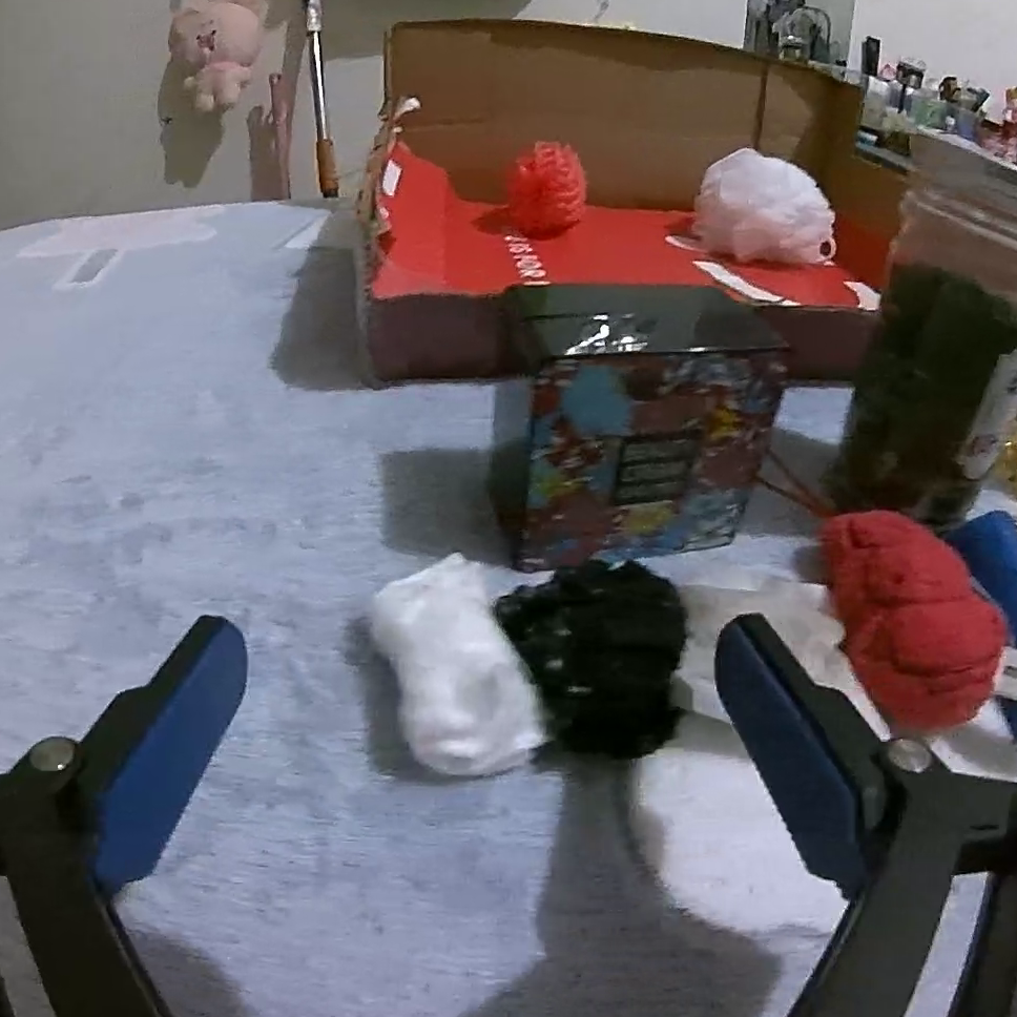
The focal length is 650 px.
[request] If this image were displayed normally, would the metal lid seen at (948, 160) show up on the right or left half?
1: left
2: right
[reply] 2
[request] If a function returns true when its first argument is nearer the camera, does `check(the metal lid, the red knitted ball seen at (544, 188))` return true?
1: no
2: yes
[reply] 2
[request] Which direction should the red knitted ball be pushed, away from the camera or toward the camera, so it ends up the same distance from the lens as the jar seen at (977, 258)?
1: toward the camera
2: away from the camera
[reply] 1
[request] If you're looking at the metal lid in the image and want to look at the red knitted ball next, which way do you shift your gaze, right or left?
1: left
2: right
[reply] 1
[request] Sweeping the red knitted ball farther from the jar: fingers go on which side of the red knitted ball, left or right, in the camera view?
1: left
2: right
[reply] 2
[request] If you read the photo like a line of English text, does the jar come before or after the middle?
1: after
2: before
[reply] 1
